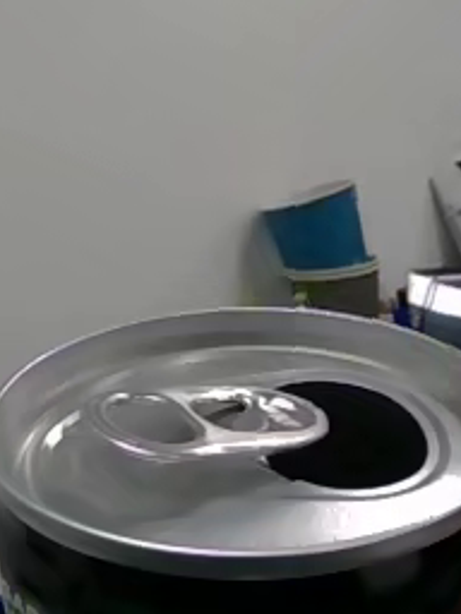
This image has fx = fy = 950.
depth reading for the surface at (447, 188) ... 2.49 m.
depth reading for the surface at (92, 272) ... 1.64 m.
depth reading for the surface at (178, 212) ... 1.79 m.
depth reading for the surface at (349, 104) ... 2.17 m.
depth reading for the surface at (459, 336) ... 1.76 m.
